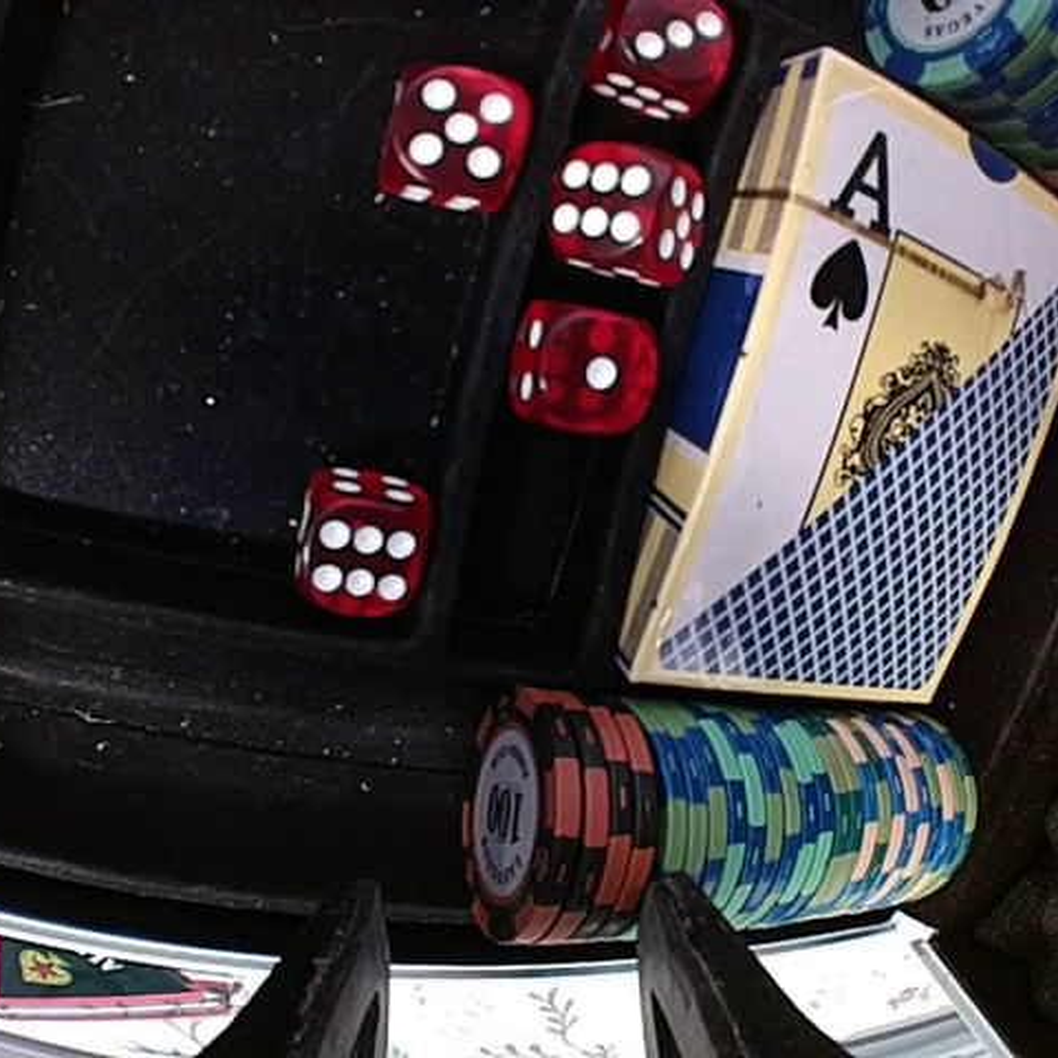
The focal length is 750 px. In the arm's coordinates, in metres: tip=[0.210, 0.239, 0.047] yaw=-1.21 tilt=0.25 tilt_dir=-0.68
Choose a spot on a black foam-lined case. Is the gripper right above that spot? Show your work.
Black foam-lined case: at (113, 292)
Going straight down, the gripper lands at: (506, 895)
Offset right in the image ≈ -0.045 m
Offset up in the image ≈ 0.081 m
Image right, in the arm's axes = (cos(yaw), sin(yaw)) = (cos(-1.21), sin(-1.21)) = (0.353, -0.936)
Image up, in the arm's axes = (-sin(yaw), cos(yaw)) = (0.936, 0.353)
Move = offset right × image right + offset up × image up = -0.045 × (0.353, -0.936) + 0.081 × (0.936, 0.353) = (0.060, 0.071) m
Target = tip + move = (0.210, 0.239) + (0.060, 0.071) = (0.270, 0.310) m
Distance to move = √(0.060² + 0.071²) = 0.093 m
Lined up (within 0.02 m)? 0.093 ≥ 0.02, so no
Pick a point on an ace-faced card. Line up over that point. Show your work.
Ace-faced card: at (891, 314)
Going straight down, the gripper lands at: (506, 895)
Offset right in the image ≈ 0.056 m
Offset up in the image ≈ 0.076 m
Image right, in the arm's axes = (cos(yaw), sin(yaw)) = (cos(-1.21), sin(-1.21)) = (0.353, -0.936)
Image up, in the arm's axes = (-sin(yaw), cos(yaw)) = (0.936, 0.353)
Move = offset right × image right + offset up × image up = 0.056 × (0.353, -0.936) + 0.076 × (0.936, 0.353) = (0.091, -0.026) m
Target = tip + move = (0.210, 0.239) + (0.091, -0.026) = (0.301, 0.213) m
Distance to move = √(0.091² + (-0.026)²) = 0.095 m
Lined up already (within 0.02 m)? 0.095 ≥ 0.02, so no
